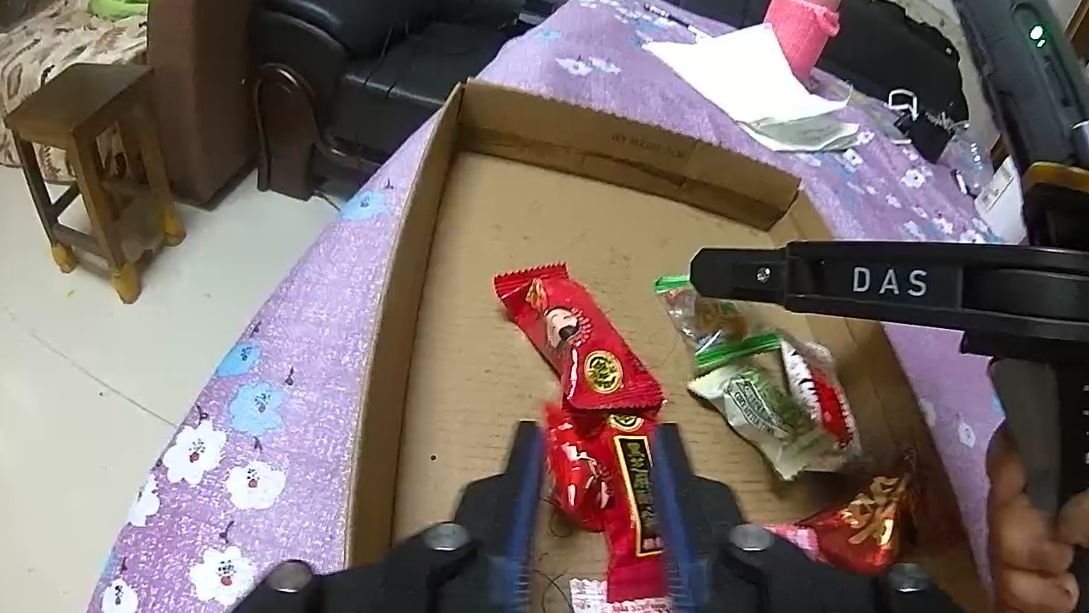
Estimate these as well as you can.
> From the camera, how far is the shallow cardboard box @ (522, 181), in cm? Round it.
Estimated at 25 centimeters.
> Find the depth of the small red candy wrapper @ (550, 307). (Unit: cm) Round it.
It's about 17 centimeters away.
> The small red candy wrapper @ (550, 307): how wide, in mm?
Something like 24 millimeters.
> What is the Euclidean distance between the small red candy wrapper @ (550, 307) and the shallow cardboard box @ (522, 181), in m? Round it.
Looks like 0.10 meters.
